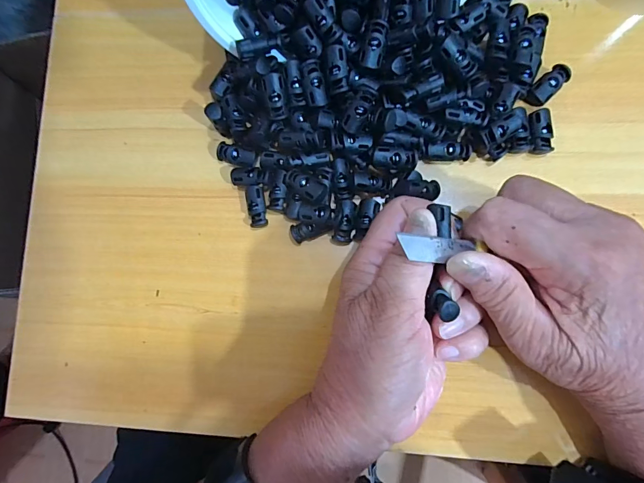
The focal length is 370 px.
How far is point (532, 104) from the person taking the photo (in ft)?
0.833

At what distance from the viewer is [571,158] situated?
25.3cm

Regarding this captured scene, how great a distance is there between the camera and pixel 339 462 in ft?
0.590

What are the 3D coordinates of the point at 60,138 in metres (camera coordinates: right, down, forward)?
(-0.195, -0.076, 0.264)

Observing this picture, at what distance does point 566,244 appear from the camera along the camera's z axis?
167 millimetres

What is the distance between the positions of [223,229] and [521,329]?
18.3cm

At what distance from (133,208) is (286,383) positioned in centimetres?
16.3

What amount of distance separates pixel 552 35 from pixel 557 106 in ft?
0.157

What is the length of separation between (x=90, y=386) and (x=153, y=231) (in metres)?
0.114

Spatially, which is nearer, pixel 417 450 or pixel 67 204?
pixel 417 450

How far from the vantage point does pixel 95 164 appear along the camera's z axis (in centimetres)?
26.0

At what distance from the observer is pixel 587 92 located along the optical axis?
25.9 centimetres

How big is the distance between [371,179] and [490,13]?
5.22 inches

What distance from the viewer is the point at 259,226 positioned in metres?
0.249

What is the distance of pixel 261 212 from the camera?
0.246 m

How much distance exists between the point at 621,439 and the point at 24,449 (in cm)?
95.7

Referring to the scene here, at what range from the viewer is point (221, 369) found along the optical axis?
9.57 inches

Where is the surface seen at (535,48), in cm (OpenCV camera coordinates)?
(13.2, -12.1, 24.8)

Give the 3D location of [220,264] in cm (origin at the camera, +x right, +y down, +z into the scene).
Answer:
(-7.1, 1.6, 25.1)
